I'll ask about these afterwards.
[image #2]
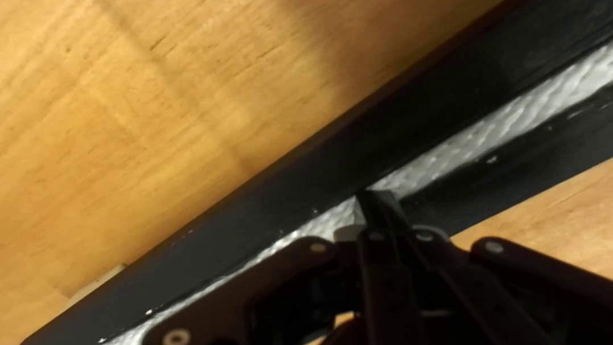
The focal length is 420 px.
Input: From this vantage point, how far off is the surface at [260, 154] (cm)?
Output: Approximately 22.8 centimeters.
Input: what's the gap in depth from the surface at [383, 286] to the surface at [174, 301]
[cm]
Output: Approximately 12.0 centimeters.
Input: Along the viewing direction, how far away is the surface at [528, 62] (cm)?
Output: Approximately 13.8 centimeters.
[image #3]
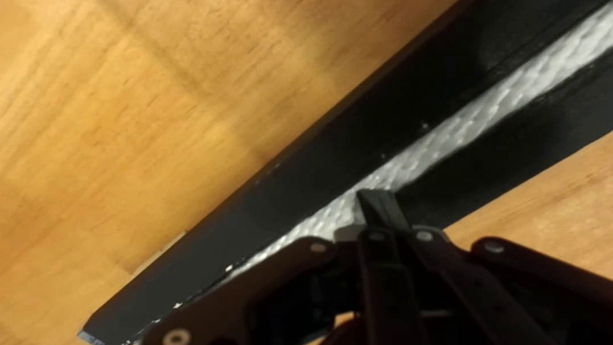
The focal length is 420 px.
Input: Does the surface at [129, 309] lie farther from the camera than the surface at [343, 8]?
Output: Yes.
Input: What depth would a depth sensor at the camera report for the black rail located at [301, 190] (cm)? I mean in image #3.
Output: Approximately 17.6 centimeters.
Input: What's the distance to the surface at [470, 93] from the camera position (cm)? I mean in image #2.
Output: Approximately 14.6 centimeters.
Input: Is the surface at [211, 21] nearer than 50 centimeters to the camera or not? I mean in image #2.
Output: Yes.
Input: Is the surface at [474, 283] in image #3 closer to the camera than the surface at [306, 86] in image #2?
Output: Yes.
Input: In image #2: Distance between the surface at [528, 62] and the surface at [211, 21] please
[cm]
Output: Approximately 13.5 centimeters.
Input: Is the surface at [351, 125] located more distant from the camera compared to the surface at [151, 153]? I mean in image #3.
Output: No.
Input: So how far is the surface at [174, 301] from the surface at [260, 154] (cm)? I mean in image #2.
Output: Approximately 8.8 centimeters.
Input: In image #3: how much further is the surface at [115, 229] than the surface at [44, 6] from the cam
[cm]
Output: Approximately 7.3 centimeters.
